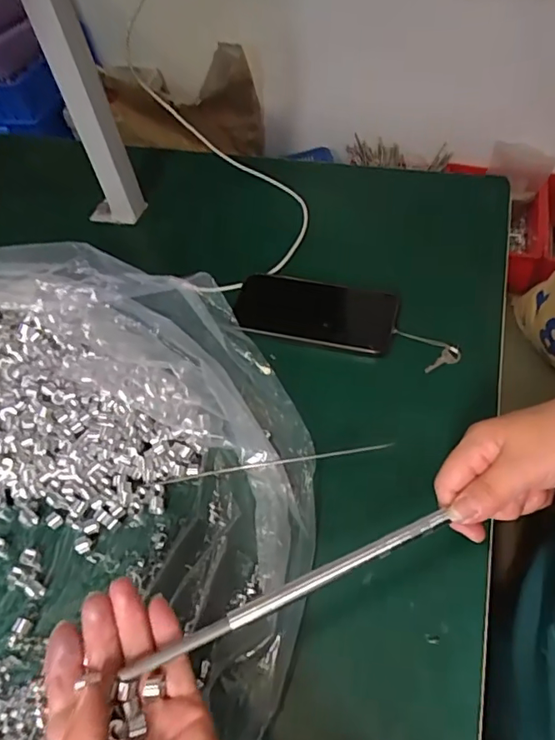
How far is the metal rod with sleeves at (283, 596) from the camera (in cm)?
31.4
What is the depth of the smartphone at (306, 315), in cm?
51.5
